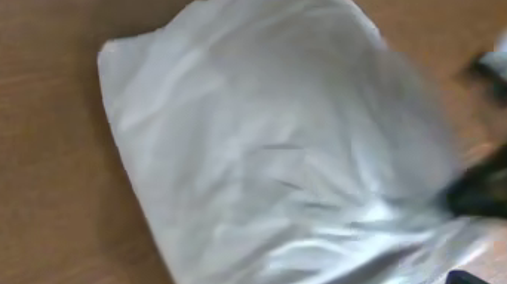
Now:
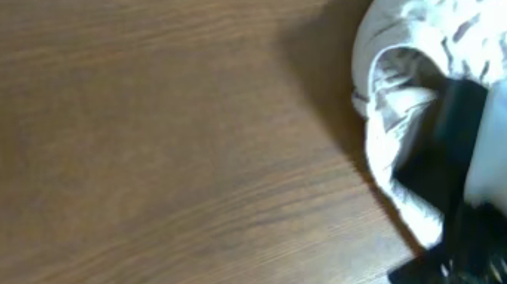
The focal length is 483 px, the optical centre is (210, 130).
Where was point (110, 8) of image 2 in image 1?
[88, 36]
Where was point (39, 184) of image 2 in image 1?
[18, 205]
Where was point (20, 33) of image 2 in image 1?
[1, 61]
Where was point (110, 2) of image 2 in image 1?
[88, 31]
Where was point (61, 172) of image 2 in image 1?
[40, 194]
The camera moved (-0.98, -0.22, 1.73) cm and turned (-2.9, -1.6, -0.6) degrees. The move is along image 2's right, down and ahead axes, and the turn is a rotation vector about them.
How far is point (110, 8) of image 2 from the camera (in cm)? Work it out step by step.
In image 1: (88, 36)
Lens distortion: small
Without the rotation = (88, 36) rotated by (2.9, 1.6, 0.6) degrees = (102, 10)
Parallax in x = 102 - 110 = -8 px, too small to triangulate
Estimated depth ~ 39.3 cm
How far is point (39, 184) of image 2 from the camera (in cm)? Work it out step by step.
In image 1: (18, 205)
Lens distortion: small
Without the rotation = (18, 205) rotated by (2.9, 1.6, 0.6) degrees = (34, 178)
Parallax in y = 178 - 184 = -6 px, too small to triangulate
Estimated depth ~ 34.4 cm
